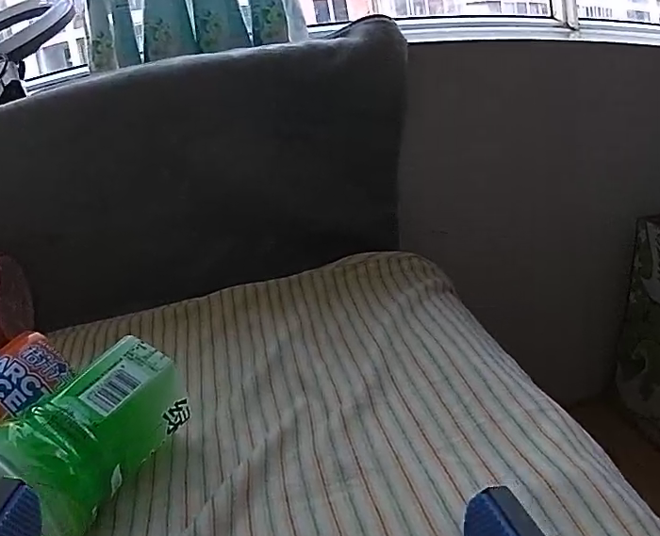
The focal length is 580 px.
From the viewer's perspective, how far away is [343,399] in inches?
12.56

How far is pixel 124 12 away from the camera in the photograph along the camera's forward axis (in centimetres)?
58.1

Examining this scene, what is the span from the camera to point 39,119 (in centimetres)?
42.7

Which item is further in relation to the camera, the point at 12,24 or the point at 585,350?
the point at 12,24

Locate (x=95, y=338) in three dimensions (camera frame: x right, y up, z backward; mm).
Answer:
(-178, -52, -415)

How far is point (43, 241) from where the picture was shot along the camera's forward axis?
0.453 m

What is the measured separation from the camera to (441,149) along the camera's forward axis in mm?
515

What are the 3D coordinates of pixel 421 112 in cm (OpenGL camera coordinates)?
(8.3, 13.7, -49.8)

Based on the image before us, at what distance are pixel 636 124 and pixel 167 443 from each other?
0.548 meters

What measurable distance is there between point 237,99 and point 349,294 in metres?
0.184

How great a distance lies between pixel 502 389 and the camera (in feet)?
1.011

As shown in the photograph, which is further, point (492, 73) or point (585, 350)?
point (585, 350)

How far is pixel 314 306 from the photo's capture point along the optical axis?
1.364 ft

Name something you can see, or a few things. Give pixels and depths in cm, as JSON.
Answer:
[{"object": "grey backrest", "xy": [104, 180], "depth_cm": 45.3}, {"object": "green bottle", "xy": [85, 444], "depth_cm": 23.1}]

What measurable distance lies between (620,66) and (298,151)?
13.75 inches

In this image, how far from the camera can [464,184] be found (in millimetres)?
532

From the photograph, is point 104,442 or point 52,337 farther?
point 52,337

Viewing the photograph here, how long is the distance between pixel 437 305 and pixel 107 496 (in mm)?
254
